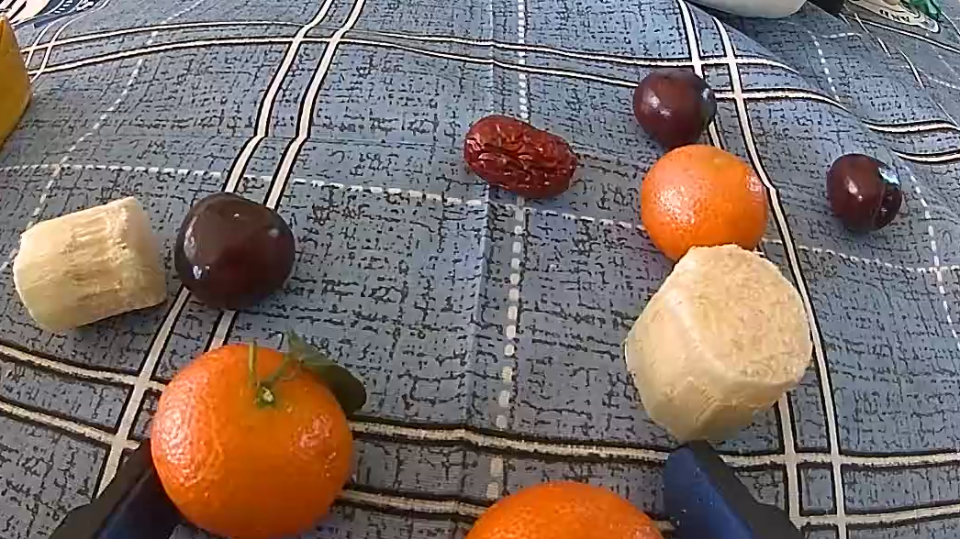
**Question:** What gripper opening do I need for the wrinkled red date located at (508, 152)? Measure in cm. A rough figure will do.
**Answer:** 2

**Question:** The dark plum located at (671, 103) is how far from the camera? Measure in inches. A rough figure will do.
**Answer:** 6

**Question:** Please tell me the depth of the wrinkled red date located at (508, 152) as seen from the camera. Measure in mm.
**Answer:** 147

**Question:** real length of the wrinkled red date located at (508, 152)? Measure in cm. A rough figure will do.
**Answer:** 3

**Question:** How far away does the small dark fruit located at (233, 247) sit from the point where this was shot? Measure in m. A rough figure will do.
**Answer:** 0.12

